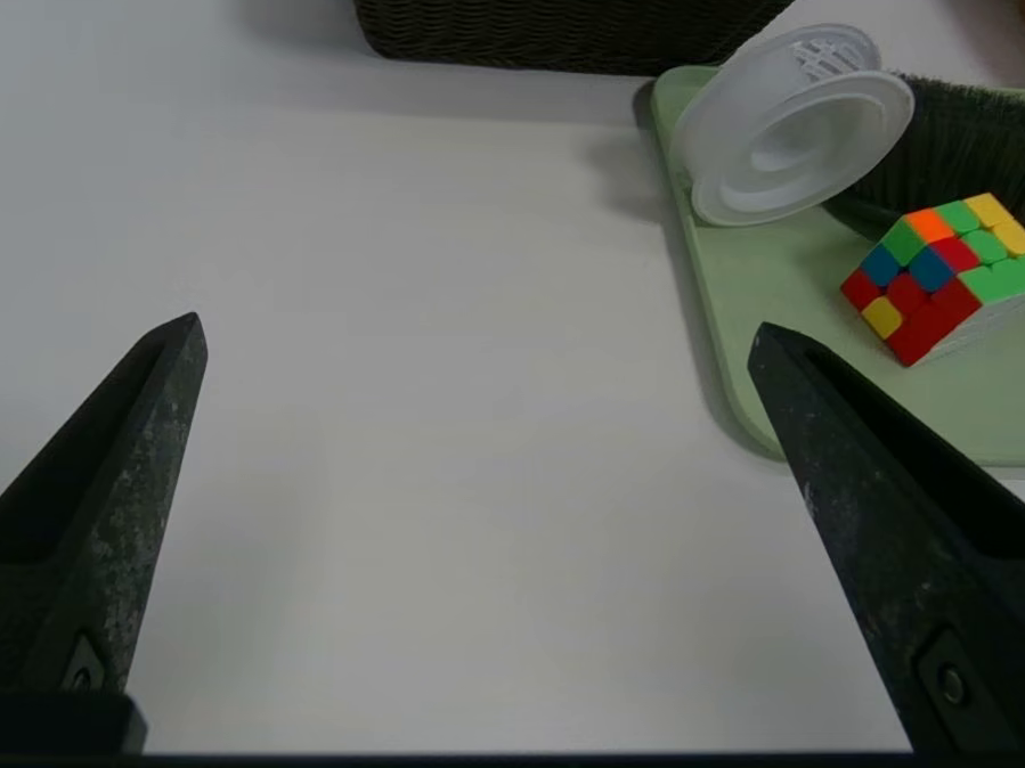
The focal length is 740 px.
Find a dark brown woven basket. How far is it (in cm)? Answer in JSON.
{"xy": [634, 11], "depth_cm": 41.3}
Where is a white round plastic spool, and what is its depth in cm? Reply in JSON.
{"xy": [797, 120], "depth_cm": 35.7}
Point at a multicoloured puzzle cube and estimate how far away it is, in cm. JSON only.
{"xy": [959, 268], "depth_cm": 32.5}
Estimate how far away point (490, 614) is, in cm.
28.8
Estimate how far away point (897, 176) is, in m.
0.379
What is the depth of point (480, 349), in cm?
35.0
